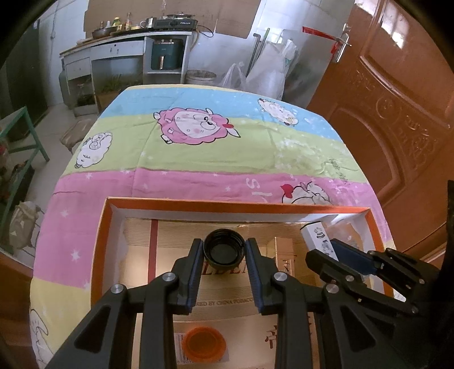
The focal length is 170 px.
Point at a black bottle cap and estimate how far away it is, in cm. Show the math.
Pixel: (224, 250)
Opposite edges: (224, 228), (224, 272)
Size in the image = 272 − 228 = 44 px
Physical size ≈ 3.2 cm
Distance from the camera = focal length × physical size / size in the image = 170 × 3.2 / 44 = 12.4 cm
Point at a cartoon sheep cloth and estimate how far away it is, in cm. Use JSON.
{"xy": [198, 159], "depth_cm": 20.1}
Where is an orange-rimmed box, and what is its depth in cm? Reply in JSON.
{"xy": [238, 205], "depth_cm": 13.9}
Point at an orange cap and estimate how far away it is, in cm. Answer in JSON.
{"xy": [203, 344], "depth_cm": 9.1}
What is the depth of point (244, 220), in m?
0.158
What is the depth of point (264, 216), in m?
0.157
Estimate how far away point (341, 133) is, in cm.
58.9
